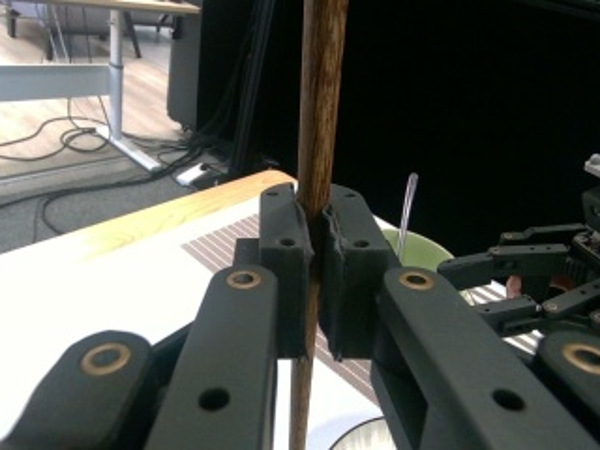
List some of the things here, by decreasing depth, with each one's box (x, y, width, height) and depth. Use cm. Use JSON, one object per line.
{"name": "white power strip", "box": [176, 163, 34, 25], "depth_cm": 192.6}
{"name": "striped placemat", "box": [182, 214, 356, 191], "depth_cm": 49.7}
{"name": "metal spoon", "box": [398, 172, 20, 92], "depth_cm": 49.0}

